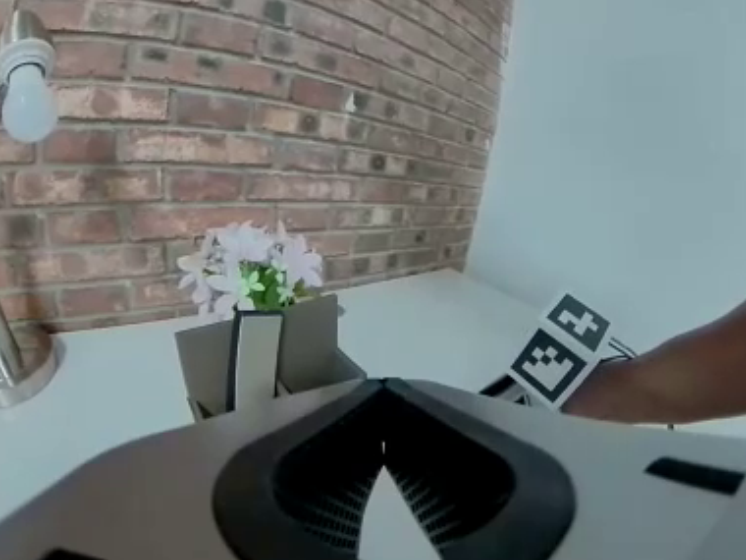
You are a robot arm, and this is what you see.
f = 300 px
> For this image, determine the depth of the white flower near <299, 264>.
37.2 centimetres
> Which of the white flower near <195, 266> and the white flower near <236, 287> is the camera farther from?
the white flower near <195, 266>
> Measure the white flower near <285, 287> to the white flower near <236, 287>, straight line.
6.2 centimetres
